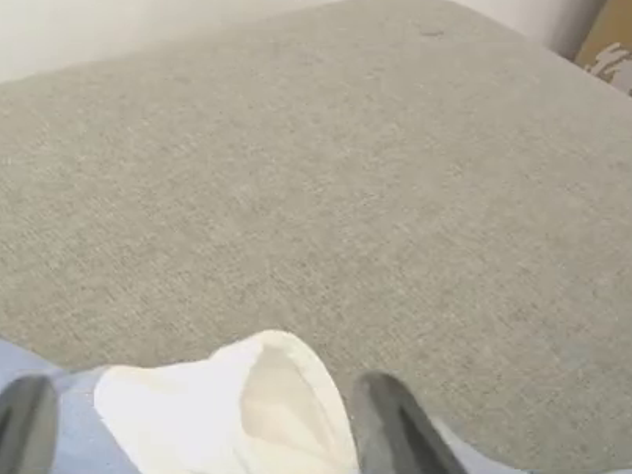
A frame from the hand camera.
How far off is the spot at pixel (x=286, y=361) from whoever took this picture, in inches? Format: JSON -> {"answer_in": 9.9}
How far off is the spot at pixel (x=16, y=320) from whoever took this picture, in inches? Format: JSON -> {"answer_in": 11.4}
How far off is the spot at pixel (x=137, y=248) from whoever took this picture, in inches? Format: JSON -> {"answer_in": 13.2}
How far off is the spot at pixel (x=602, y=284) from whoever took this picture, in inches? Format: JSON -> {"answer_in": 15.1}
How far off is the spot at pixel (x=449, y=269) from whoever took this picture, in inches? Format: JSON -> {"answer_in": 14.5}
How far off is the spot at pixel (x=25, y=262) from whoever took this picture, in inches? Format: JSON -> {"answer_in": 12.4}
